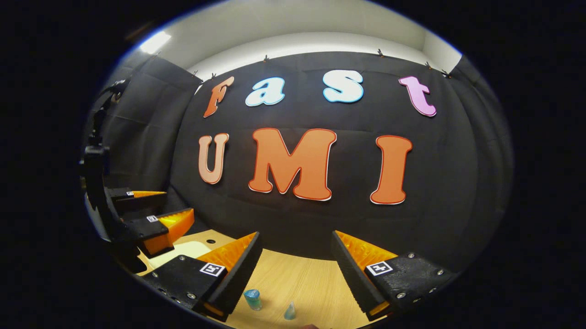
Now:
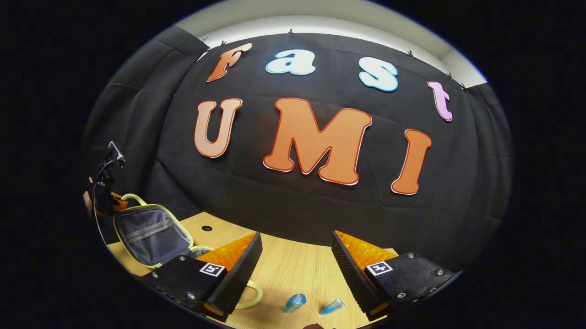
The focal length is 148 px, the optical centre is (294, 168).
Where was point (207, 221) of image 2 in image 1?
[212, 236]
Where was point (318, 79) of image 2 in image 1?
[287, 105]
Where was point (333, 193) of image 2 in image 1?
[310, 209]
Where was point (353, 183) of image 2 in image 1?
[326, 198]
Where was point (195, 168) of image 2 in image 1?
[201, 192]
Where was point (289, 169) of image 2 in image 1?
[269, 190]
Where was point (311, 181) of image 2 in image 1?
[289, 199]
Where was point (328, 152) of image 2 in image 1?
[299, 172]
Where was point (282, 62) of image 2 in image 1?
[257, 94]
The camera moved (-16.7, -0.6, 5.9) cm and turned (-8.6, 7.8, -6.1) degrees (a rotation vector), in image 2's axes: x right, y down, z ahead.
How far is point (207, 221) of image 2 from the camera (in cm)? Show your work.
In image 1: (212, 236)
Lens distortion: too large to triangulate
Depth: about 59.9 cm
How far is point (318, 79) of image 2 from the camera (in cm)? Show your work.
In image 1: (287, 105)
Lens distortion: too large to triangulate
Depth: about 48.0 cm
